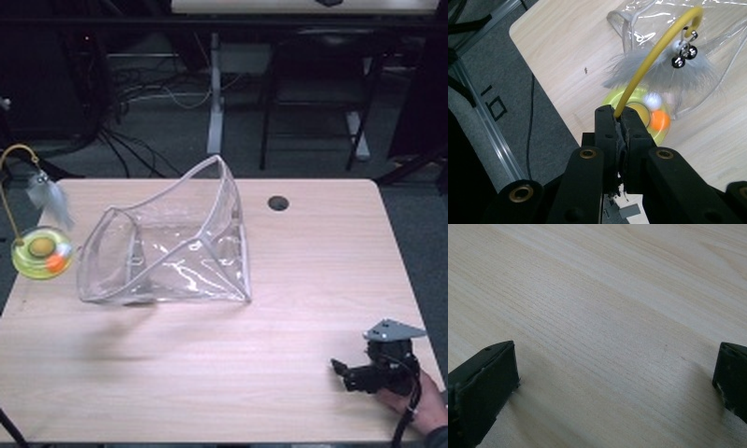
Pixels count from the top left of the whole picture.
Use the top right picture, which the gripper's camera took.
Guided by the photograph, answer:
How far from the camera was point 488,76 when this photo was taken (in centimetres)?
126.5

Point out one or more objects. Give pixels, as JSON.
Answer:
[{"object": "white ball", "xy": [653, 99]}, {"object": "grey feather", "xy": [660, 74]}, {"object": "orange ball", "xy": [660, 120]}, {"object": "yellow curved wire", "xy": [652, 57]}]

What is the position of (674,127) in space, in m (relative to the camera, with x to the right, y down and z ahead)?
(0.161, 0.032, 0.424)

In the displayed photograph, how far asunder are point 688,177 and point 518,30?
554mm

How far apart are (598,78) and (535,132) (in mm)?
835

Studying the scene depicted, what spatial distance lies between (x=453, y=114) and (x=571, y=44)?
46.29 inches

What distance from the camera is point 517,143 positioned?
1.214m

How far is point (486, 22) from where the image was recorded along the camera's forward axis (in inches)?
49.62

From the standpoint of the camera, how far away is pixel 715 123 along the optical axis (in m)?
0.407

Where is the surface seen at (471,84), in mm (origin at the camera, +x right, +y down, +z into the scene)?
(-813, -177, 1291)

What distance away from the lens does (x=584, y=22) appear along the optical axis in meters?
0.471

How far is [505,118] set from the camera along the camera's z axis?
4.047 feet

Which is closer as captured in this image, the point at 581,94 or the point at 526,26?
the point at 581,94

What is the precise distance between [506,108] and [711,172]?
1149 millimetres

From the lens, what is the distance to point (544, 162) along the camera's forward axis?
1.173m

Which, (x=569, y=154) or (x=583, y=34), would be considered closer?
(x=583, y=34)

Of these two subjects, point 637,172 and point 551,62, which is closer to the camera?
point 637,172

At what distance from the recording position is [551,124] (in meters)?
1.162
